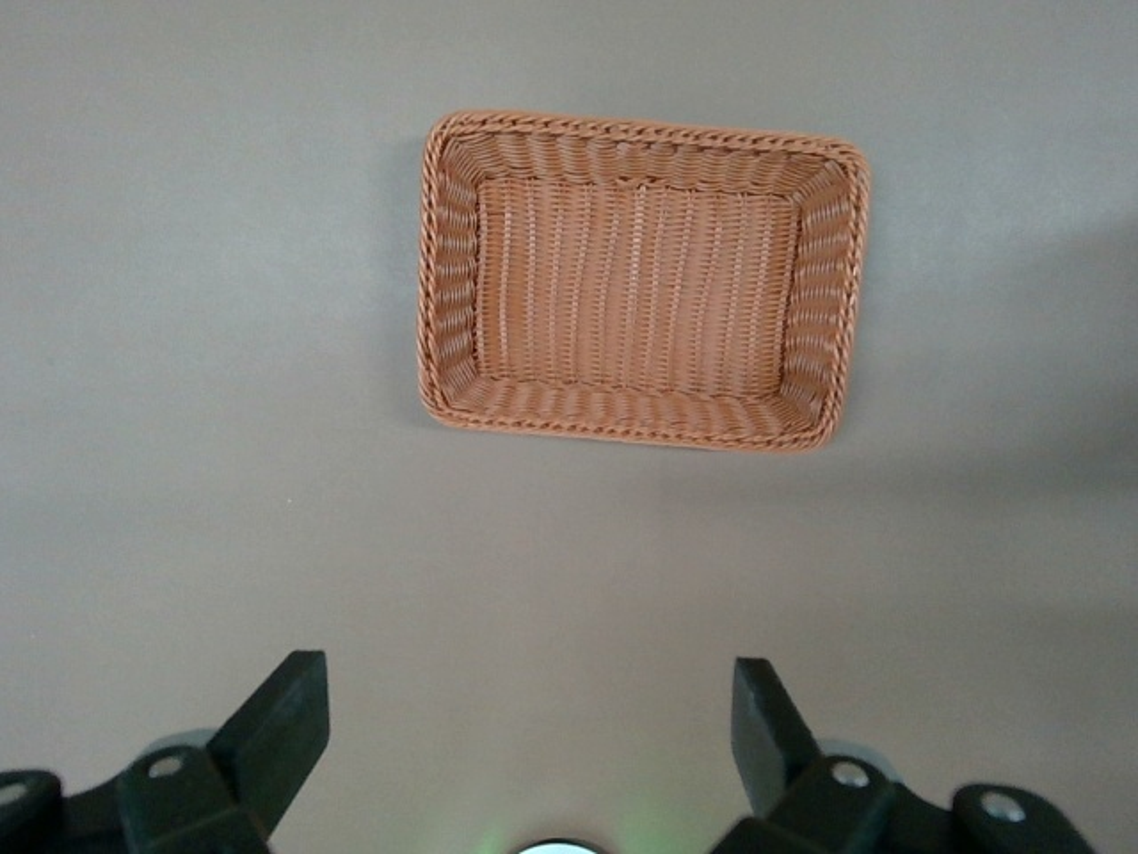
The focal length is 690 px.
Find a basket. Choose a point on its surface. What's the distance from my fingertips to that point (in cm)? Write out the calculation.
Where the fingertips would meet: at (531, 695), depth: about 16.4 cm
Basket: at (448, 340), depth: about 57.4 cm
Forward = object depth - fingertip depth = 57.4 - 16.4 = 41.0 cm
Right of the fingertips: about -9.4 cm
Down from the fingertips: about -14.0 cm
Distance = sqrt(forward^2 + right^2 + down^2) = sqrt(41.0^2 + (-9.4)^2 + (-14.0)^2) = 44.3 cm
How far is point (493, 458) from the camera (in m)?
0.629
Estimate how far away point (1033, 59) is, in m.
0.562
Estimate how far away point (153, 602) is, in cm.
65.8
